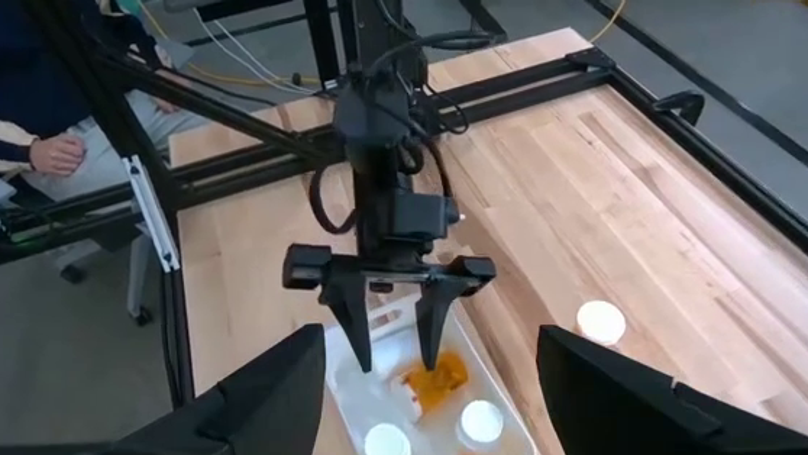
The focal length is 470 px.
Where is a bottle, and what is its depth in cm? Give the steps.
Pixel: (387, 444)
Edge pixels: (364, 451), (410, 451)
Size in pixels = 410 - 364 = 46 px
Physical size: about 3.9 cm
Depth = focal length * physical size / size in pixels = 470 * 3.9 / 46 = 39.8 cm
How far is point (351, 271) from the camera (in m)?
0.380
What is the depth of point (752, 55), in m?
2.299
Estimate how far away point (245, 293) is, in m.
0.595
